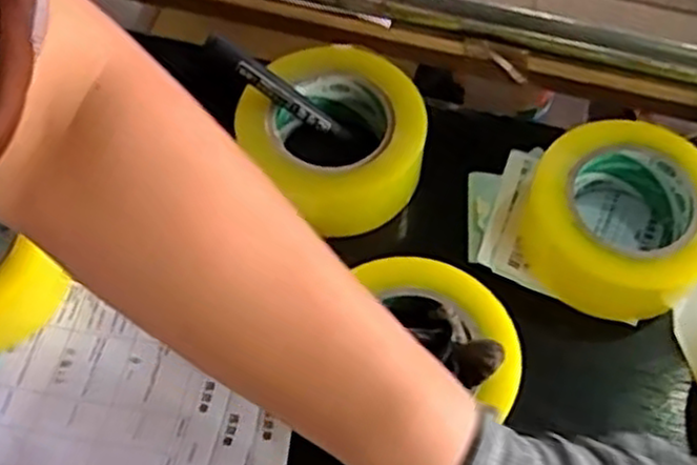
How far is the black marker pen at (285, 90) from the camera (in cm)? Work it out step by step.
Opposite edges: (206, 39), (347, 141)
Real size across the view: about 11.3 cm
Apparent size = sqrt((347 - 206)^2 + (141 - 39)^2) = 174 px
Focal length: about 770 px
Distance from the camera = focal length * real size / apparent size = 770 * 11.3 / 174 = 50.0 cm
